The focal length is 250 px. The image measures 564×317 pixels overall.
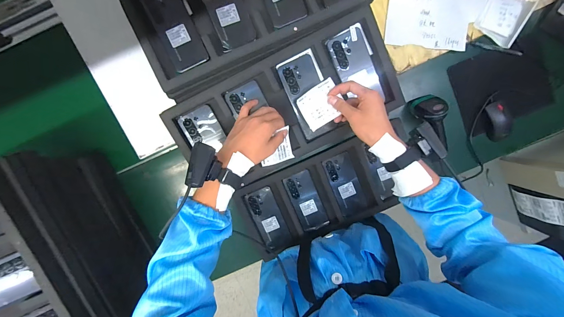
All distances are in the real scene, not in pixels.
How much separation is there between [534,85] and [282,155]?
0.732 metres

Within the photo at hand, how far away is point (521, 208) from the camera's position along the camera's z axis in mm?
811

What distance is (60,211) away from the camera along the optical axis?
0.469m

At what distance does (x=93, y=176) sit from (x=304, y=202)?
1.719 feet

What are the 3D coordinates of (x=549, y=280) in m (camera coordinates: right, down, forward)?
(0.303, 0.138, 0.278)

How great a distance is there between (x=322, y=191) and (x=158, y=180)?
45.2cm

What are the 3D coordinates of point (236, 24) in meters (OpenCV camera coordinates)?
(-0.094, -0.279, 0.511)

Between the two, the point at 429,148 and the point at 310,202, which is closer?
the point at 429,148

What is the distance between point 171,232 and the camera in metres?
0.388

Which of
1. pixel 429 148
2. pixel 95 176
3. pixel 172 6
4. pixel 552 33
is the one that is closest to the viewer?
pixel 429 148

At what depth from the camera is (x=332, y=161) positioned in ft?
2.171

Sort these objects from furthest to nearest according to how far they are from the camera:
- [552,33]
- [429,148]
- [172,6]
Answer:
1. [552,33]
2. [172,6]
3. [429,148]

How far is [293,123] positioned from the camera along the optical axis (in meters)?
0.539

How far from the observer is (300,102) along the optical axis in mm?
493

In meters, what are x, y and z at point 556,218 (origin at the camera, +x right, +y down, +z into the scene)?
(0.793, 0.174, 0.710)

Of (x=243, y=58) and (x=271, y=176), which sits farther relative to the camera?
(x=271, y=176)

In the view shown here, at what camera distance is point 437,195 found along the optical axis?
0.401 m

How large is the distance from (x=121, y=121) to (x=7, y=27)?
1.167 ft

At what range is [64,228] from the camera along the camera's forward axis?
464 mm

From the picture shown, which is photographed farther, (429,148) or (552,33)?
(552,33)

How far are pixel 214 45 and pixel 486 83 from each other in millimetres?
705

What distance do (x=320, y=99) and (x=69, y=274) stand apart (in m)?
0.563

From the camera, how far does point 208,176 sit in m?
0.389
